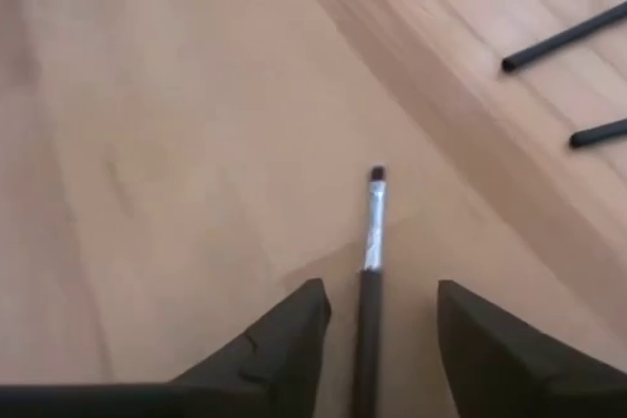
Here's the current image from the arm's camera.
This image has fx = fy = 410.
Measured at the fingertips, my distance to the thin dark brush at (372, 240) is 1.7 centimetres.
